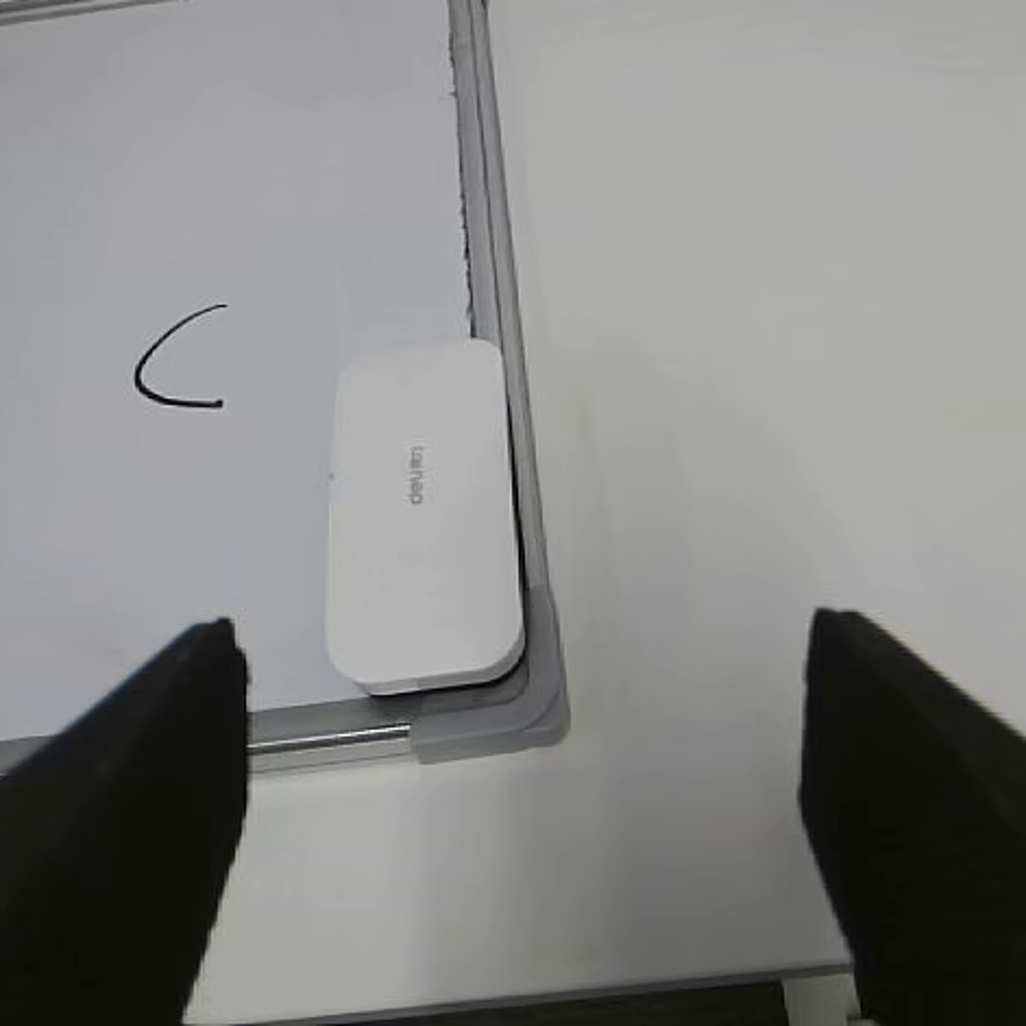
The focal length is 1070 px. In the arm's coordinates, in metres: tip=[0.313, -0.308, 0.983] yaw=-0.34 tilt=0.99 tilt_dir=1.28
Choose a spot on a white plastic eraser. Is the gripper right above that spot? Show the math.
White plastic eraser: pixel (425, 613)
Spot straight below the gripper: (570, 960)
Offset right in the picture ≈ -0.039 m
Offset up in the picture ≈ 0.092 m
Picture right, in the arm's axes = (cos(yaw), sin(yaw)) = (cos(-0.34), sin(-0.34)) = (0.943, -0.333)
Picture up, in the arm's axes = (-sin(yaw), cos(yaw)) = (0.333, 0.943)
Move = offset right * picture right + offset up * picture up = -0.039 * (0.943, -0.333) + 0.092 * (0.333, 0.943) = (-0.006, 0.100) m
Target = tip + move = (0.313, -0.308) + (-0.006, 0.100) = (0.307, -0.208) m
Distance to move = sqrt((-0.006)^2 + 0.100^2) = 0.100 m
Lined up (within 0.02 m)? 0.100 >= 0.02, so no
